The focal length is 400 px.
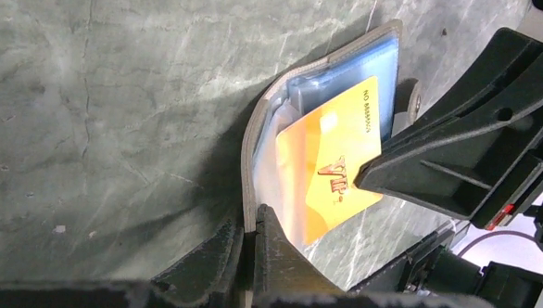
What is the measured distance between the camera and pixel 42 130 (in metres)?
0.103

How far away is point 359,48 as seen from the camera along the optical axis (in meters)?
0.197

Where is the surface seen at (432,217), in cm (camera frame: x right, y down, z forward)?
(20.2, 8.0, 49.9)

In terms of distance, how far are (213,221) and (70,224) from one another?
0.206 ft

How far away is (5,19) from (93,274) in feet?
0.268

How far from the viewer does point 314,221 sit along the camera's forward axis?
20.6cm

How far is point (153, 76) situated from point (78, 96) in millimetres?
24

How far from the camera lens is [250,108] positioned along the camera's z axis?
0.163m

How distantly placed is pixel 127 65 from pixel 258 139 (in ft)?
0.196

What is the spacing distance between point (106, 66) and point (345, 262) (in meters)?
0.253

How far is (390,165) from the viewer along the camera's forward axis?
0.203 metres

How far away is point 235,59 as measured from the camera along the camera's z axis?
0.148m

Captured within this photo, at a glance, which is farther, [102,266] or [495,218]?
[495,218]

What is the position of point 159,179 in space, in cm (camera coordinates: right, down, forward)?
(-3.9, 0.9, 13.9)

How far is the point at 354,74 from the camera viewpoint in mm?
189

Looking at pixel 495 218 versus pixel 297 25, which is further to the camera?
pixel 495 218

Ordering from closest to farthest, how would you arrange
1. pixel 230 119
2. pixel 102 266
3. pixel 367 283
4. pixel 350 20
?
pixel 102 266, pixel 230 119, pixel 350 20, pixel 367 283

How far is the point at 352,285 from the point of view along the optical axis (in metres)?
0.353

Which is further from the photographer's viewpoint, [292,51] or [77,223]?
[292,51]

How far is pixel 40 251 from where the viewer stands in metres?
0.114

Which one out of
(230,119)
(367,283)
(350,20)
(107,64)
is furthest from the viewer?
(367,283)

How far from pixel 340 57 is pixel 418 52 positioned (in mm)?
114

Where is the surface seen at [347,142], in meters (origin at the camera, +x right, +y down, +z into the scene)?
(0.037, -0.006, 0.195)
